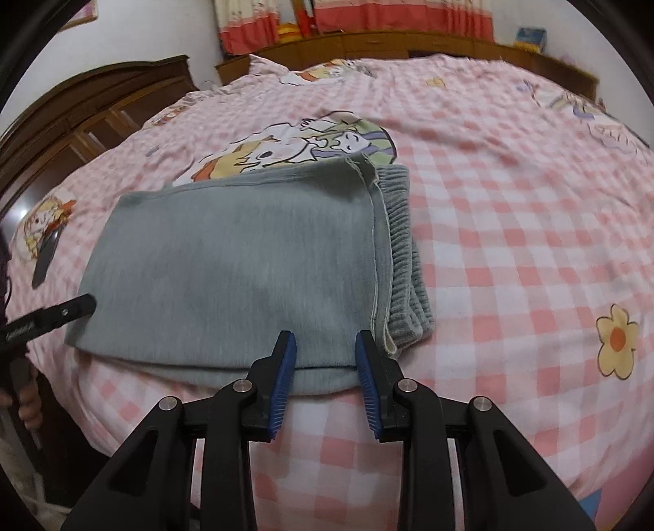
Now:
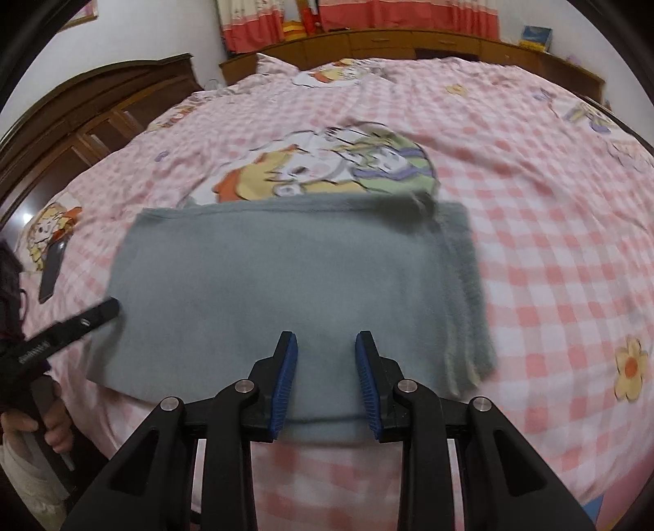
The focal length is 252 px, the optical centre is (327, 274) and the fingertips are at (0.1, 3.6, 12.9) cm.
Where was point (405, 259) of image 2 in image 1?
[342, 223]
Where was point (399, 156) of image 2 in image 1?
[362, 138]
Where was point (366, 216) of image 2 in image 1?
[309, 185]
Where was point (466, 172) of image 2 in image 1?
[428, 150]
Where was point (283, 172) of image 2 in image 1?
[251, 157]
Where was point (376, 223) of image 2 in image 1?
[318, 191]
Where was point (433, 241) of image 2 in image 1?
[370, 204]
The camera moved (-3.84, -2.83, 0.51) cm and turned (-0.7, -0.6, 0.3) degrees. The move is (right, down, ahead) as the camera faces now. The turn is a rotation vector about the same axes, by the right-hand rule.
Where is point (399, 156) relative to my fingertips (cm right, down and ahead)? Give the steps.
Same point in image 1: (362, 138)
Lens distortion: too large to triangulate
Depth ≈ 25.5 cm
Right of the camera ≈ 8.1 cm
Down from the camera ≈ -13.4 cm
Offset = (right, down, depth) - fingertips = (8.1, -13.4, 25.5) - (0.1, 3.6, 12.9) = (8.0, -17.0, 12.6) cm
Between the fingers? no
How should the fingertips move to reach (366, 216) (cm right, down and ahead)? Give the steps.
Same point in image 1: (309, 185)
Lens distortion: small
Corrected for the turn = (309, 185) rotated by (0.7, 0.6, -0.3) degrees = (311, 182)
Parallax in x = 311 - 366 = -55 px
Pixels from centre = 311 - 327 = -16 px
Depth = (focal length * move right - pixels from centre * move ahead) / parallax = (252 * (-3.84) - (-16) * 0.51) / (-55) = (-967.68 - (-8.16)) / (-55) = -959.52 / (-55) = 17.4 cm
Right of the camera = (x - centre x) * depth / focal length = (366 - 327) * 17.4 / 252 = 2.7 cm
Down from the camera = (y - centre y) * depth / focal length = (216 - 274) * 17.4 / 252 = -4.0 cm
Offset = (right, down, depth) - fingertips = (2.7, -4.0, 17.4) - (0.1, 3.6, 12.9) = (2.6, -7.6, 4.5) cm
Between the fingers? no
